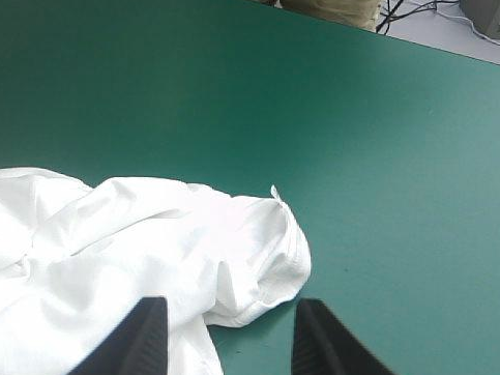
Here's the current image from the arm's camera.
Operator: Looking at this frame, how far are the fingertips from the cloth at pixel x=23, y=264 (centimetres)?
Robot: Approx. 27.5 centimeters
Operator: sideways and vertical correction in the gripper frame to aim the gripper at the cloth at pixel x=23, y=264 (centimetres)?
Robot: 14.3 centimeters to the left, then 9.5 centimeters down
